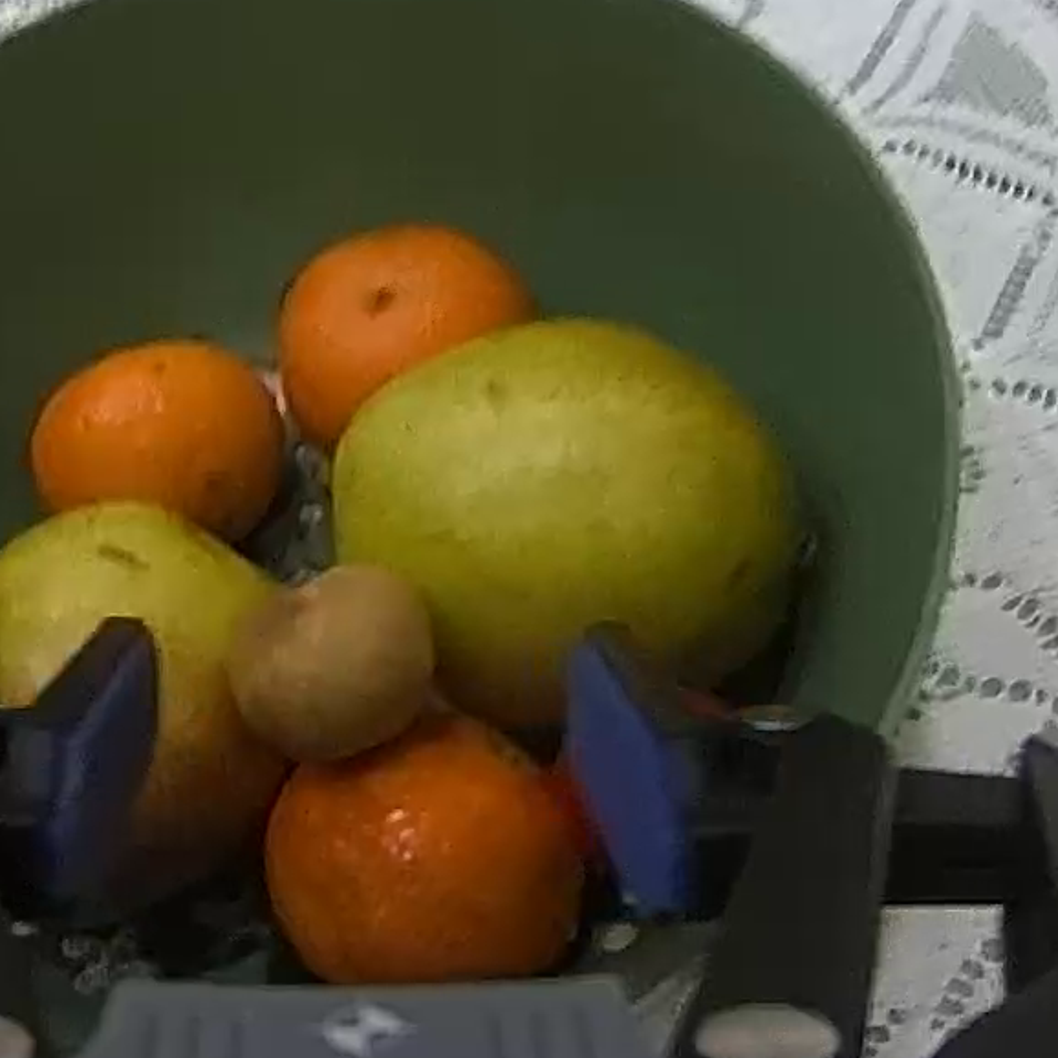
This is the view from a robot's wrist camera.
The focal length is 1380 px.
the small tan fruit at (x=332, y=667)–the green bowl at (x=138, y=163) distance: 12.2 centimeters
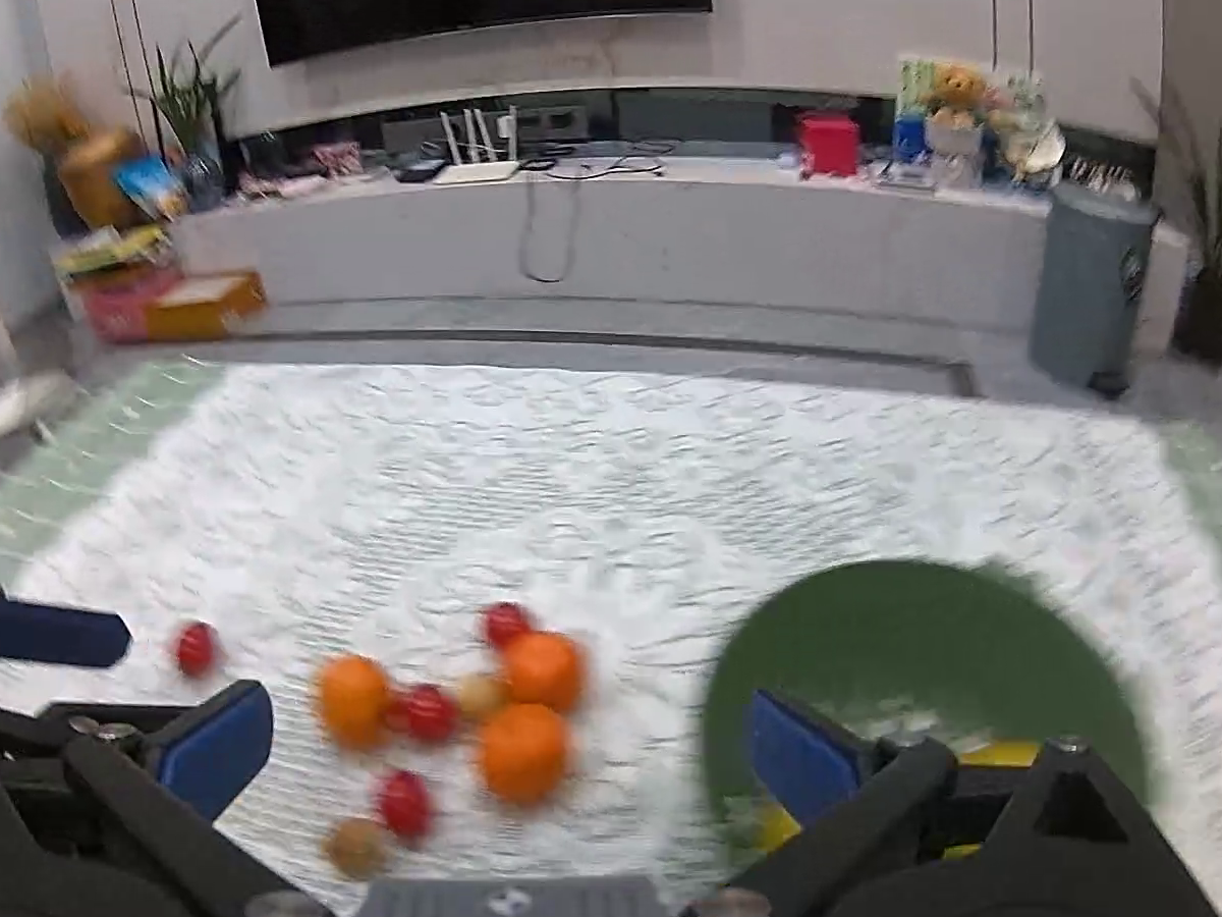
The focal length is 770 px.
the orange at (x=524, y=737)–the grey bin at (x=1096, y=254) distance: 153.4 centimeters
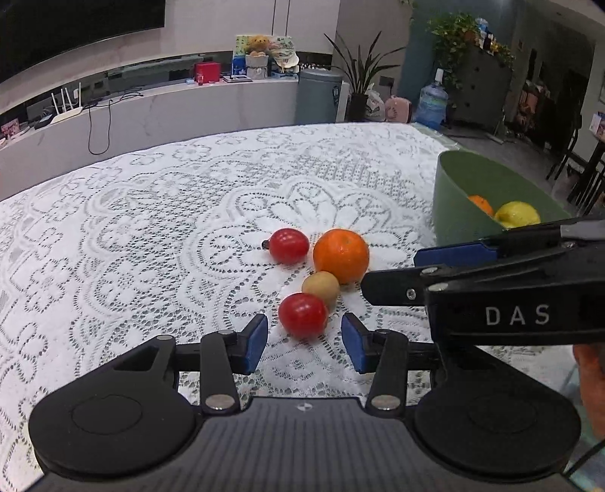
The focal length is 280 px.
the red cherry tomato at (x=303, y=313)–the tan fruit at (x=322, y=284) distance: 2.9 centimeters
